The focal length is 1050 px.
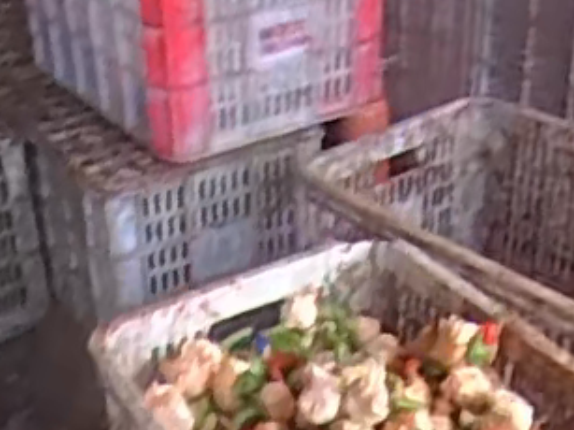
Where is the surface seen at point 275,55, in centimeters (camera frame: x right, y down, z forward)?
(-1.5, -20.2, 132.2)

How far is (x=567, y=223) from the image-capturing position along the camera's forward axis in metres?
1.451

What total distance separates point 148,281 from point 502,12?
0.635 meters

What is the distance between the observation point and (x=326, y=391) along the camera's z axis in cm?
90.3

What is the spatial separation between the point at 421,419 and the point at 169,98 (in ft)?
1.942

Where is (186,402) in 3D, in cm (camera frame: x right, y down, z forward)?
(-9.4, 17.4, 96.8)

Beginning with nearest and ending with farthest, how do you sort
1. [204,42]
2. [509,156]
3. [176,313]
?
[176,313], [204,42], [509,156]

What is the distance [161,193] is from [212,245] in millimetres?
116

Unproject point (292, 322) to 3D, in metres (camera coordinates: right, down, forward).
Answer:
(0.005, 0.111, 1.086)

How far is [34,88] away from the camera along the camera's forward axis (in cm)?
156.0

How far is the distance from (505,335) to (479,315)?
9.9 centimetres

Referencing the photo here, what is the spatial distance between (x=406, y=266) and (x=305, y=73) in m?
0.357

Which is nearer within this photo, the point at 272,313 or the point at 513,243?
the point at 272,313

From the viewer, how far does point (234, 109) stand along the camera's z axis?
1331mm

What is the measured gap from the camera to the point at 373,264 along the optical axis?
1.140 m

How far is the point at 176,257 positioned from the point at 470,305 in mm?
435

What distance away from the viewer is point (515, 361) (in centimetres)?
95.4

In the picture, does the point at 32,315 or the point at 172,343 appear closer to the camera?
the point at 172,343

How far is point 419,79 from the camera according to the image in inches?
64.30

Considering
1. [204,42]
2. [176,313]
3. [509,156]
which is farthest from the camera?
[509,156]

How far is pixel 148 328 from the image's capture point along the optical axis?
3.353ft

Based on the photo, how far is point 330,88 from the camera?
138.8 centimetres
